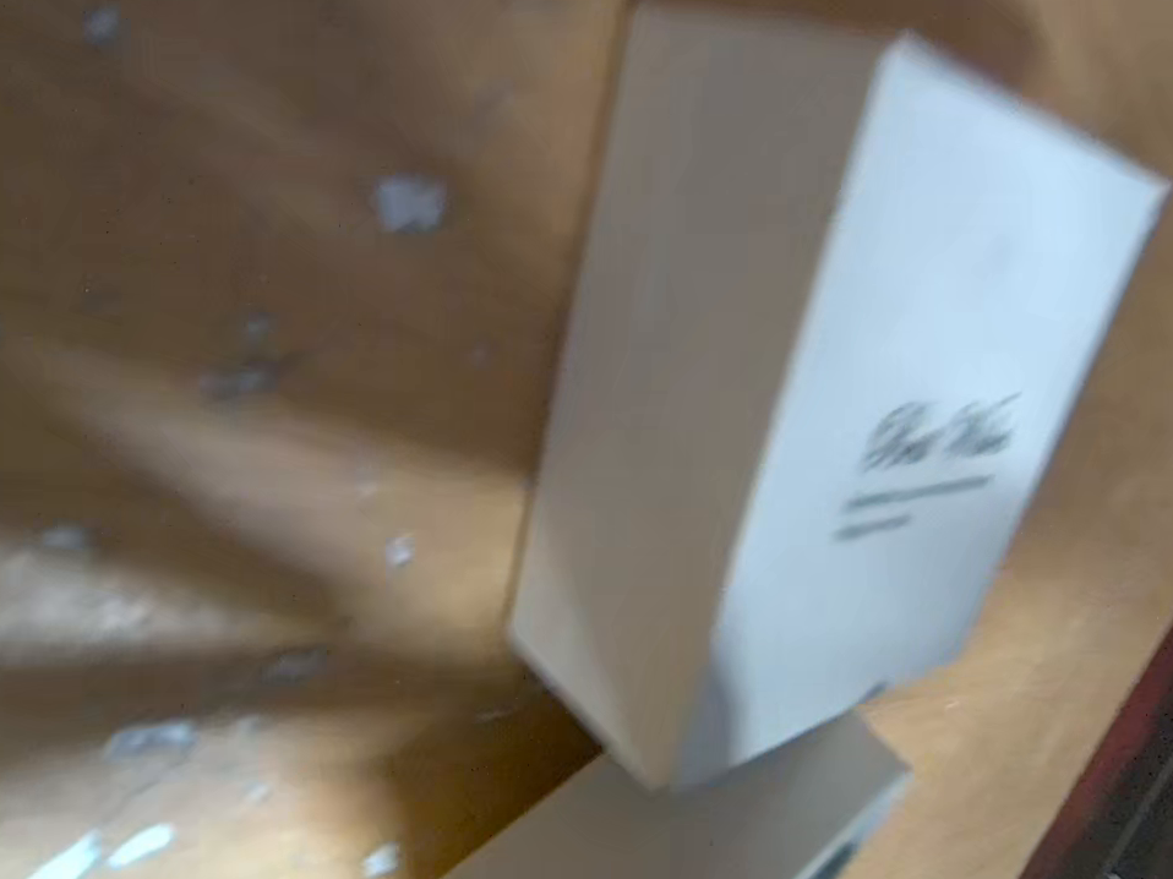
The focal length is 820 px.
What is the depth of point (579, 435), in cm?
10.4
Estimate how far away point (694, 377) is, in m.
0.089
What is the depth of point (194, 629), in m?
0.092
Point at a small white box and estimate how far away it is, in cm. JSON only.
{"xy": [865, 245], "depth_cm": 8.0}
